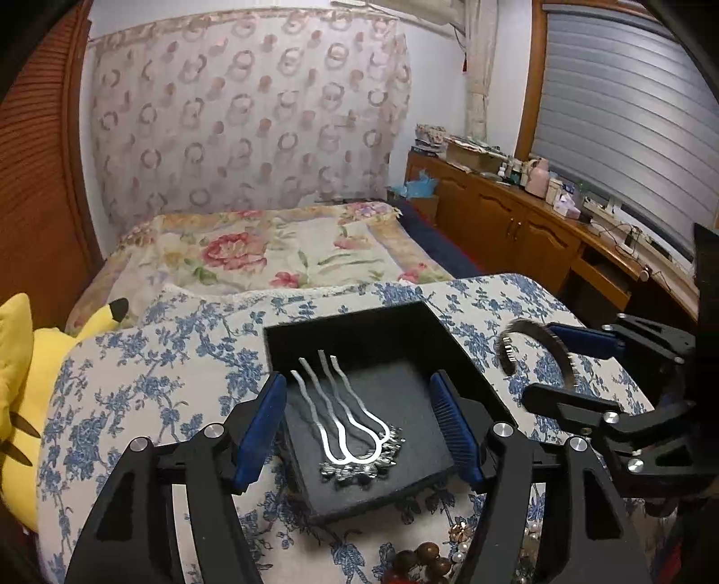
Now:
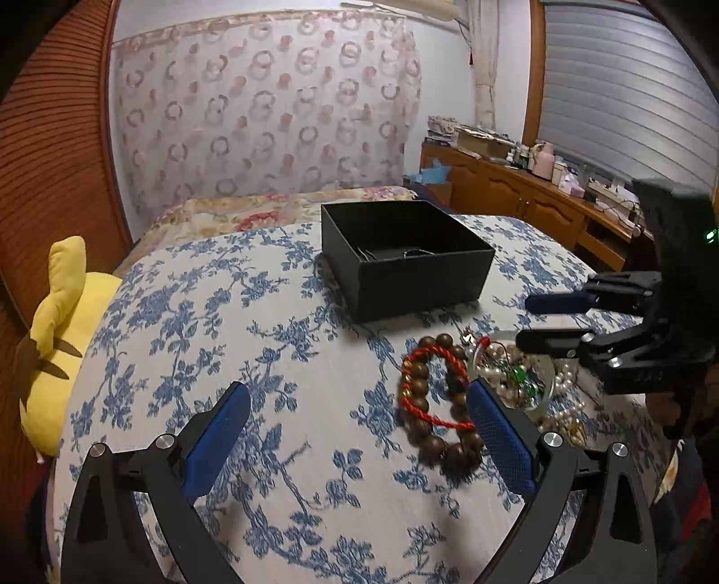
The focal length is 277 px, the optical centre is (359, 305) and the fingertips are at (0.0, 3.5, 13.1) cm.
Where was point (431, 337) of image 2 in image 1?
[411, 551]
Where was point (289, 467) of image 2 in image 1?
out of view
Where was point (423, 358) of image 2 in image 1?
[401, 570]
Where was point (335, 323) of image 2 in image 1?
[291, 522]
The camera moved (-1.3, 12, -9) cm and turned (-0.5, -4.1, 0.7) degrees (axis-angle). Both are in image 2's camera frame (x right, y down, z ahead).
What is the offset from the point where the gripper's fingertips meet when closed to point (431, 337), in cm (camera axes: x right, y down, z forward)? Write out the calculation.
Match in image 1: (411, 551)
Lens distortion: too large to triangulate
Depth by eye ~ 19.8 cm
Right of the camera ~ 5.3 cm
Down from the camera ~ 2.3 cm
Offset = (right, down, depth) - fingertips = (5.3, 2.3, 19.8) - (0.0, 3.5, 13.1) = (5.3, -1.2, 6.7) cm
Between the fingers? no
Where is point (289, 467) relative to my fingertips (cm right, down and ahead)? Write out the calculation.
Match in image 1: out of view, so can't triangulate
Depth by eye ~ 13.0 cm
Right of the camera ~ -3.8 cm
Down from the camera ~ 8.9 cm
Offset = (right, down, depth) - fingertips = (-3.8, 8.9, 13.0) - (0.0, 3.5, 13.1) = (-3.8, 5.4, -0.1) cm
Between the fingers? no
